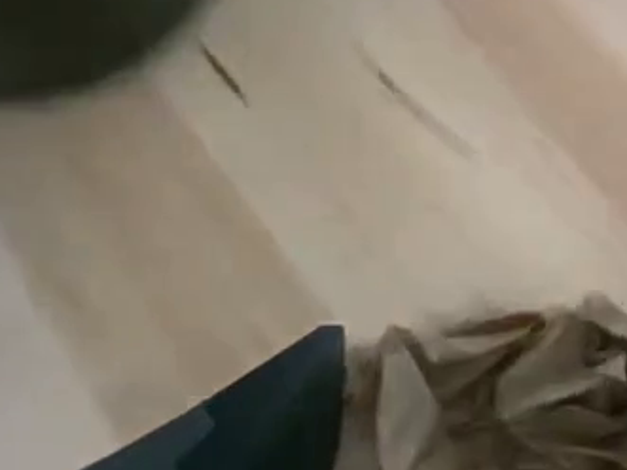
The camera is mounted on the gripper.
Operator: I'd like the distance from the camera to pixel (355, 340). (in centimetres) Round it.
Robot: 12 cm.
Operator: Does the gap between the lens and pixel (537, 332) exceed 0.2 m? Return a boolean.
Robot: False
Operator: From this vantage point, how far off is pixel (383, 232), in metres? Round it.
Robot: 0.13 m.
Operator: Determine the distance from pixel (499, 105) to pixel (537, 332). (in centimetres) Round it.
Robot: 5 cm.
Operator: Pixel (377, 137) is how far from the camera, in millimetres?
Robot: 137 mm.
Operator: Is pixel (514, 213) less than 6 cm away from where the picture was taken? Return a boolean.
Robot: False
